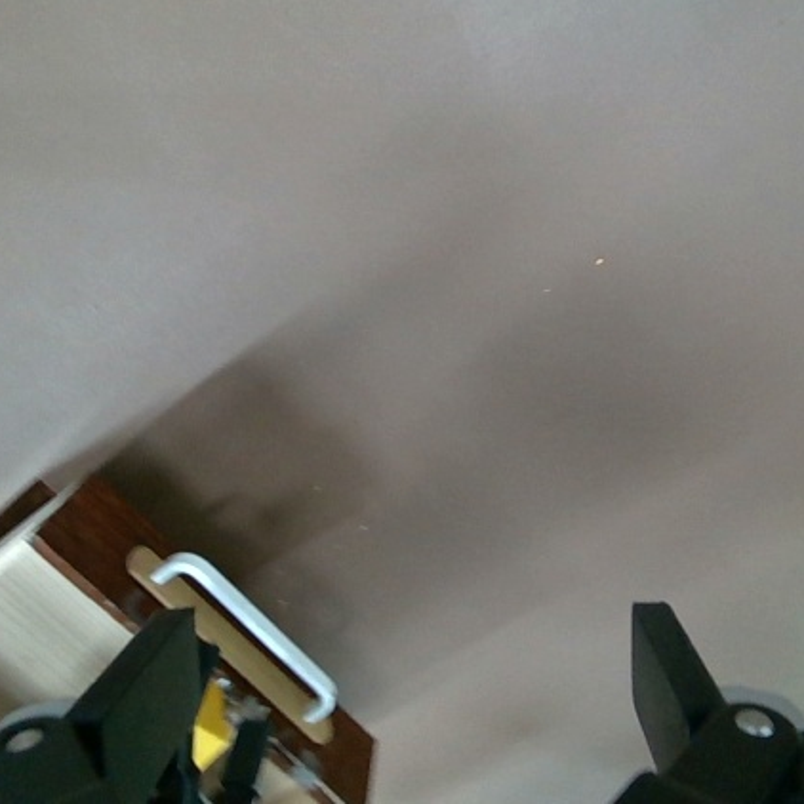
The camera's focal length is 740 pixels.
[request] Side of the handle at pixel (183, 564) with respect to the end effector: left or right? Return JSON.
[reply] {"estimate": "left"}
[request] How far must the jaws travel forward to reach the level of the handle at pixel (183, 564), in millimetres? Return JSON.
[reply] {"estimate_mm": 330}
